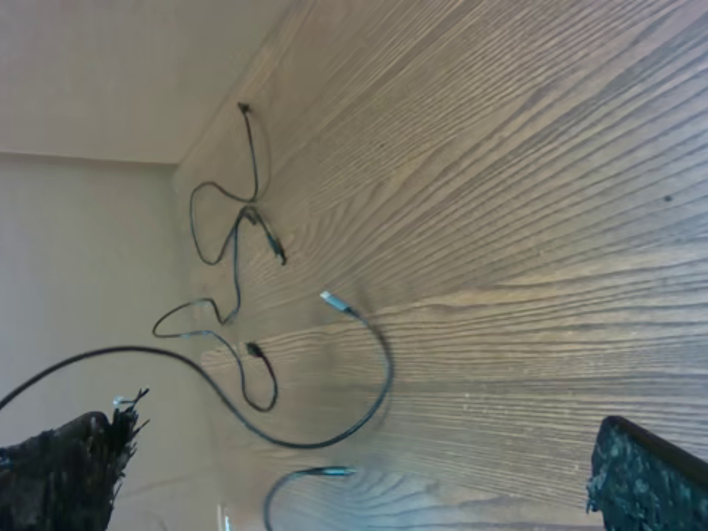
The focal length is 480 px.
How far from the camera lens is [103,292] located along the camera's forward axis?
2.945 feet

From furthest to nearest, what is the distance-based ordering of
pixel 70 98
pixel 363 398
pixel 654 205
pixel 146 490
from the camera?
pixel 146 490 → pixel 70 98 → pixel 363 398 → pixel 654 205

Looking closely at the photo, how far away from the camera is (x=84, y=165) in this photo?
920 millimetres

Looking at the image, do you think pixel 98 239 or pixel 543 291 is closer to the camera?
pixel 543 291

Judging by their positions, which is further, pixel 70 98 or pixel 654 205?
pixel 70 98

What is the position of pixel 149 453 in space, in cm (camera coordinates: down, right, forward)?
(34.5, -37.4, 88.3)

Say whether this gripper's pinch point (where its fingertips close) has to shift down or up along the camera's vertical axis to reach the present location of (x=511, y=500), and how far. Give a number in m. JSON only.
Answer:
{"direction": "down", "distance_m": 0.148}

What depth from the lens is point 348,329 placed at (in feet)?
1.727

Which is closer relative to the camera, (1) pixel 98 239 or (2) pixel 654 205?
(2) pixel 654 205

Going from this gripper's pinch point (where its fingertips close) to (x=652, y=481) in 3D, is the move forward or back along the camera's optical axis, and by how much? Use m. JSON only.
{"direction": "back", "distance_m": 0.019}

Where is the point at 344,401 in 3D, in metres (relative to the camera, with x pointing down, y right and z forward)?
(0.156, -0.011, 0.549)

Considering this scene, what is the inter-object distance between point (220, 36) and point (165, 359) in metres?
0.609

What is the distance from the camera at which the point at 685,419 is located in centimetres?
26.2

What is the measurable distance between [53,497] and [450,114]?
0.366 metres

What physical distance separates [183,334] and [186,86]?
1.598 ft

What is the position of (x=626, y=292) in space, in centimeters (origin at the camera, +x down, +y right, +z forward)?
(1.6, 16.3, 28.3)

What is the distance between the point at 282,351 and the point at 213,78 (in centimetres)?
40.4

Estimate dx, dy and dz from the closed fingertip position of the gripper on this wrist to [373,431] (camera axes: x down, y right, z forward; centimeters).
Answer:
(14.1, 2.0, 41.3)

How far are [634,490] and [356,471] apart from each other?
501mm

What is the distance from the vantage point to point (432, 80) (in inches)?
15.49

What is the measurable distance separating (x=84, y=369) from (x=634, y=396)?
2.849ft

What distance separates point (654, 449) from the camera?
0.253 feet

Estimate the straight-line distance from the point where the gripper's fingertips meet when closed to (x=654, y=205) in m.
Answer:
0.249

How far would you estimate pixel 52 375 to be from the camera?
2.705ft

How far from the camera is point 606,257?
29.0 cm

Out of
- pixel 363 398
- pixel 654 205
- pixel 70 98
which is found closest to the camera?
pixel 654 205

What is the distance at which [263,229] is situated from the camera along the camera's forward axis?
67.9 cm
